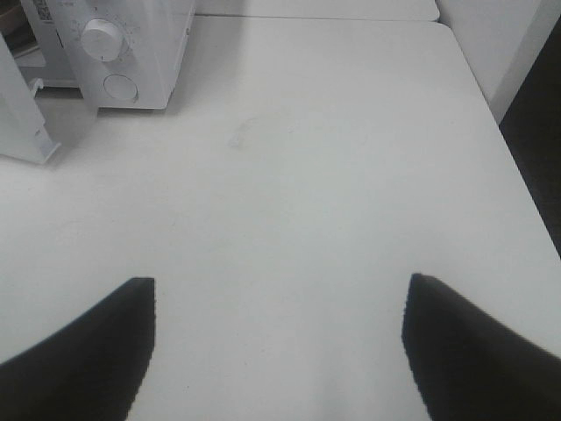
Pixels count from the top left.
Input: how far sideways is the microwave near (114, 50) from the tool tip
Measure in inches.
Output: Probably 6 inches left.
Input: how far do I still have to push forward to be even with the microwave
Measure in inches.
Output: Approx. 14 inches.
